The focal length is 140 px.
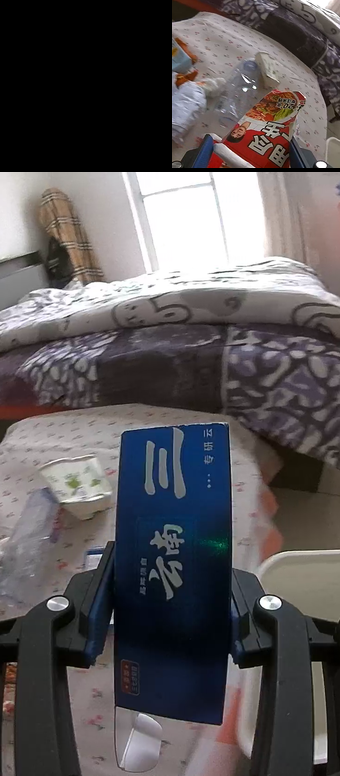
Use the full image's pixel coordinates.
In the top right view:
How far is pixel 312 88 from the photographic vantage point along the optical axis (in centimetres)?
44.4

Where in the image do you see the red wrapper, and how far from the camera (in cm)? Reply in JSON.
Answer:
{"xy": [263, 140], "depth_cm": 10.3}

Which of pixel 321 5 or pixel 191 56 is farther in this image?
pixel 321 5

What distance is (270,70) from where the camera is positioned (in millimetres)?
353

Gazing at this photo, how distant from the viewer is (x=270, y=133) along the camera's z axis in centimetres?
10.9

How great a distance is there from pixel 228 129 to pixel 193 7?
721mm

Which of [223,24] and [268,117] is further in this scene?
[223,24]

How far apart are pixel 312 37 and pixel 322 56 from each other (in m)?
0.09

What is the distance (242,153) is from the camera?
93mm

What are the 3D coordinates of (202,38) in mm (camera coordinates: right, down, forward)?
(-156, -138, 392)

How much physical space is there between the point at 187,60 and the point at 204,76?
0.179 ft

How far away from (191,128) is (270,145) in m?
0.18

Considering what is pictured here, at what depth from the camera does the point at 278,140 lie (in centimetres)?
10.4

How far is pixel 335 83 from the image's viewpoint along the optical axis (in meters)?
0.54

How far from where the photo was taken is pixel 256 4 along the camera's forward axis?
56.3 cm

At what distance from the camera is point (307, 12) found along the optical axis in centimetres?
61.5

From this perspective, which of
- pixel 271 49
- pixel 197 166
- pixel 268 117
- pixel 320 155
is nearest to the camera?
pixel 197 166

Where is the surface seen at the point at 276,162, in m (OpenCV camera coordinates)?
(0.015, 0.055, 0.090)
